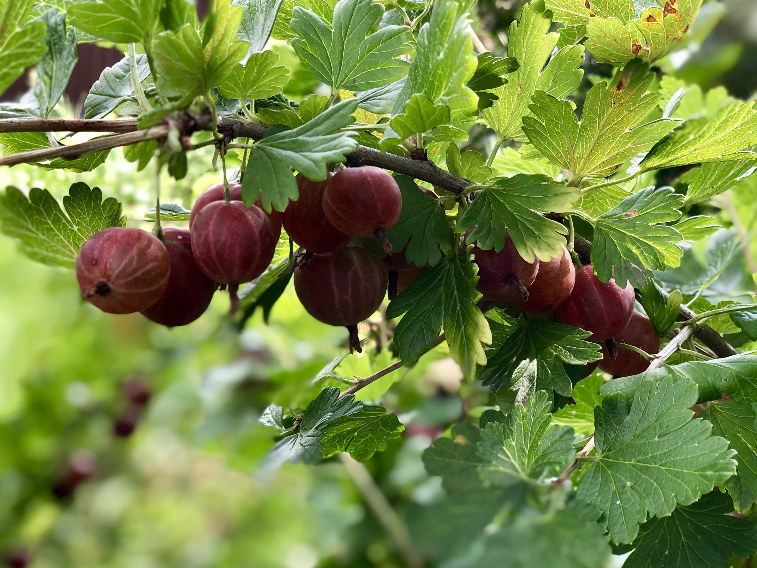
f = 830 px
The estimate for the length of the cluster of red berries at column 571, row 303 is 5 cm.
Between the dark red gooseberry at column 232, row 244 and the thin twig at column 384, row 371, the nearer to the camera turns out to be the dark red gooseberry.
